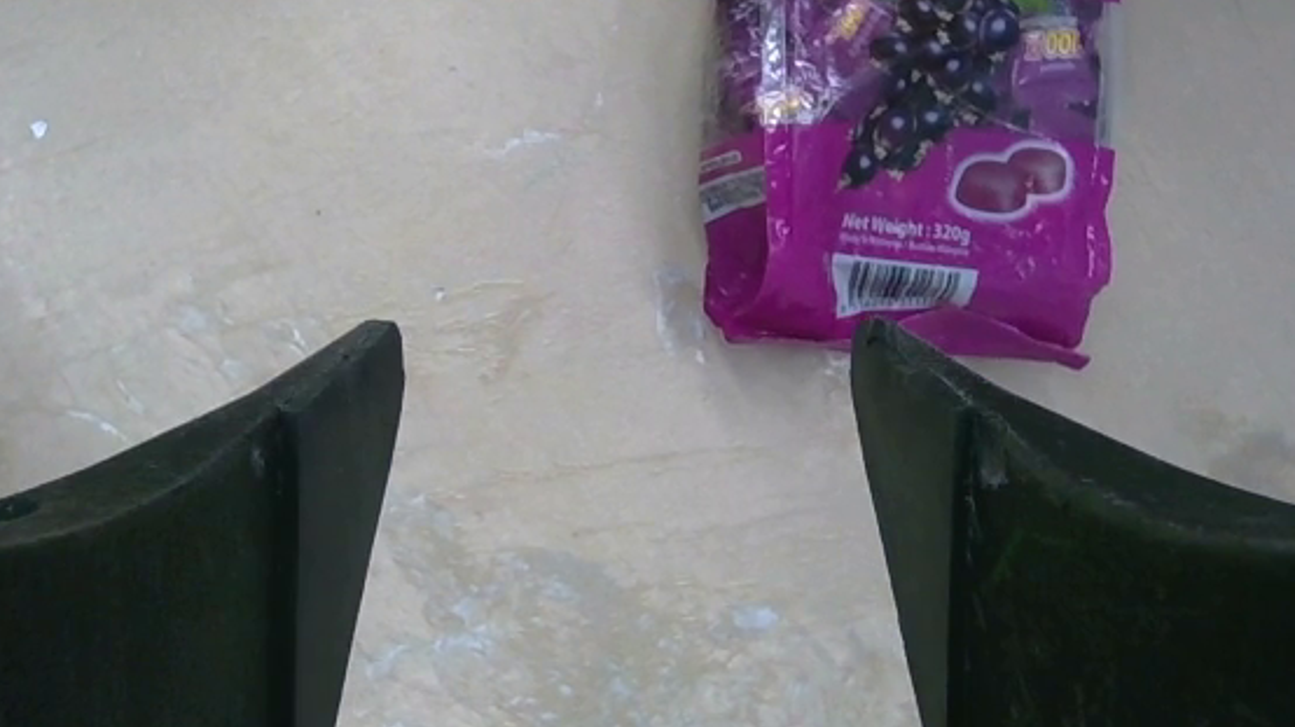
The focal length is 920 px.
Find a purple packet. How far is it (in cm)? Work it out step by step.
Location: (910, 162)
Opposite edges: (715, 100), (1107, 122)
Size in the image = sqrt((1107 - 715)^2 + (122 - 100)^2) = 393 px
Actual size ≈ 13.0 cm
Distance = focal length * actual size / size in the image = 920 * 13.0 / 393 = 30.4 cm
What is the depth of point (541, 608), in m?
0.315
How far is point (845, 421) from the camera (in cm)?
33.7
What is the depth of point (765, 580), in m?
0.327
